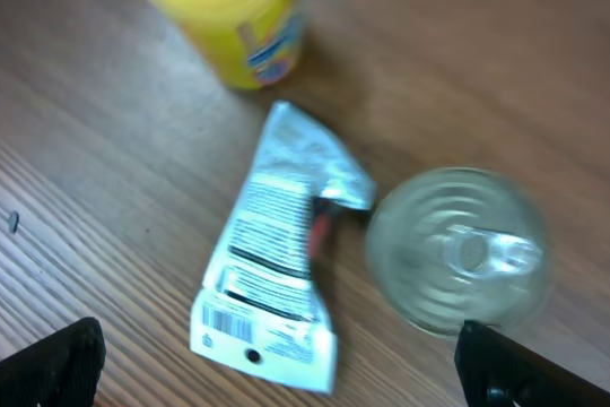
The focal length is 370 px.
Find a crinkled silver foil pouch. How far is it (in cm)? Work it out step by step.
Position in the image: (273, 271)
Edges: (257, 375), (310, 118)
Size in the image = √((310 − 257)² + (375 − 118)²) = 262 px
Real size ≈ 13.1 cm
Depth = focal length × real size ÷ size in the image = 370 × 13.1 ÷ 262 = 18.5 cm
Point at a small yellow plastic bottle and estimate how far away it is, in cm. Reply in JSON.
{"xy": [244, 41], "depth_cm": 14.7}
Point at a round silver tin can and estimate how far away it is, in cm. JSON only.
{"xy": [454, 251], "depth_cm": 16.1}
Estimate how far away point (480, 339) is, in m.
0.084
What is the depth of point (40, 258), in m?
0.219
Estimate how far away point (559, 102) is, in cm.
18.8
